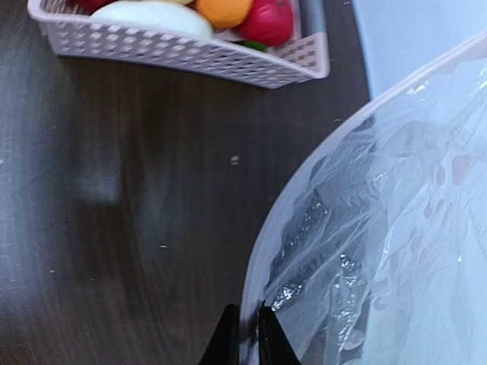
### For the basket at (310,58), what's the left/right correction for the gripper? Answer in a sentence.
I'd say 70 mm to the right.

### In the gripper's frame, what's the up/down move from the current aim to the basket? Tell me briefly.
108 mm up relative to the gripper axis.

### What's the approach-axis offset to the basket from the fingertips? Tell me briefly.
Roughly 241 mm.

